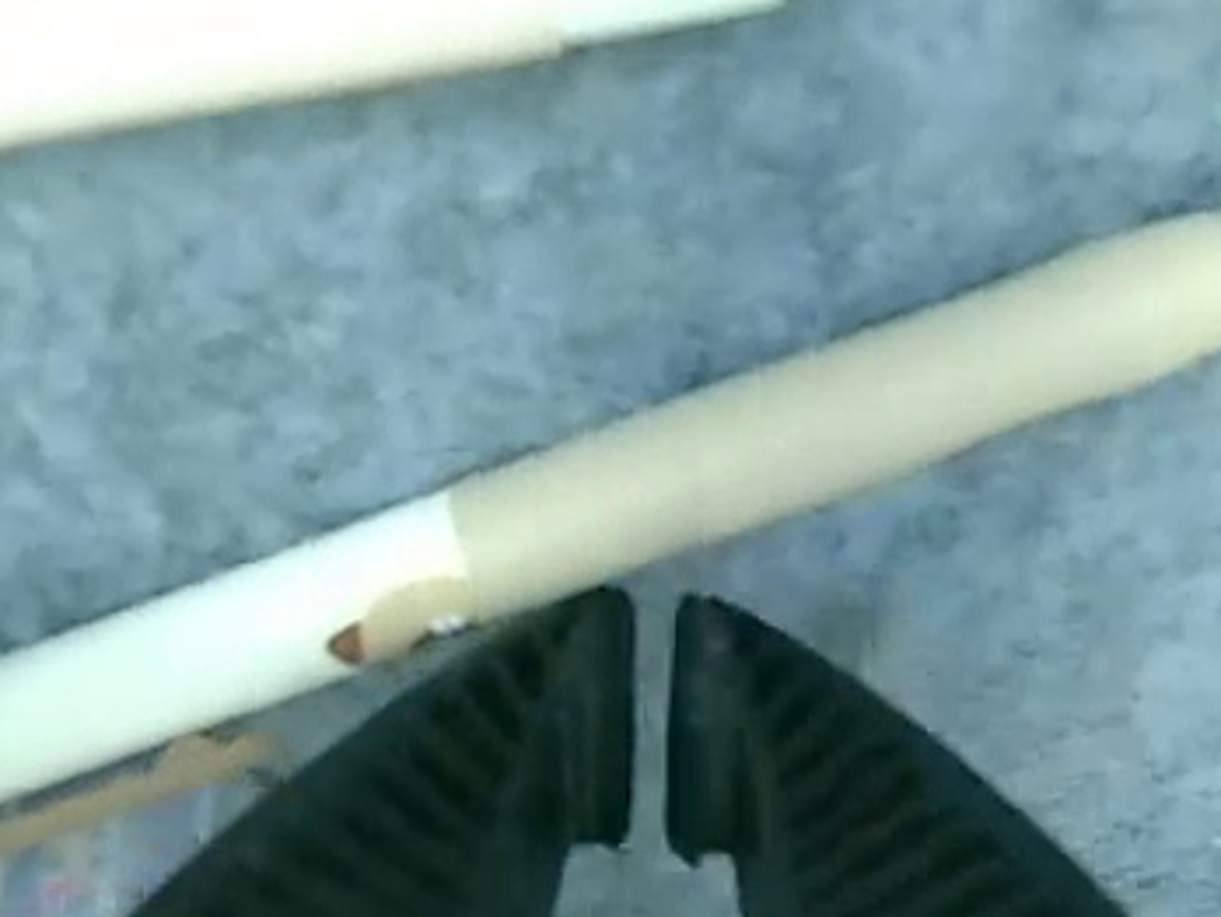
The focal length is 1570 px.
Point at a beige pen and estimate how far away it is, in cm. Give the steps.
Location: (638, 463)
Edges: (443, 490), (491, 618)
Size in pixels = sqrt((491 - 443)^2 + (618 - 490)^2) = 137 px
True size: about 1.0 cm
Distance from the camera = focal length * true size / size in pixels = 1570 * 1.0 / 137 = 11.5 cm
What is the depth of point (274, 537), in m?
0.12
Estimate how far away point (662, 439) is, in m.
0.11
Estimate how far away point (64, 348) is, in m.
0.10
